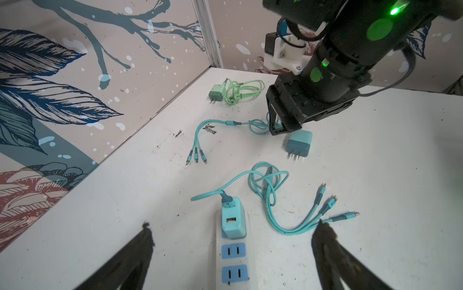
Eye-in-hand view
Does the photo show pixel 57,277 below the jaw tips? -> yes
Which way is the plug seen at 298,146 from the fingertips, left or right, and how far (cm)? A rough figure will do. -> right by 14
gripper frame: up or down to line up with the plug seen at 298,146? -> down
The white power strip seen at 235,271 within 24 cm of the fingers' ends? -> yes
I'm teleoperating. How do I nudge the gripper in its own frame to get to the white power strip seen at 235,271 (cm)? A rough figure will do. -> right by 1, down by 15, forward by 6
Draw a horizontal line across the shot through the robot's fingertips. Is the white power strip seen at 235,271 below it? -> yes
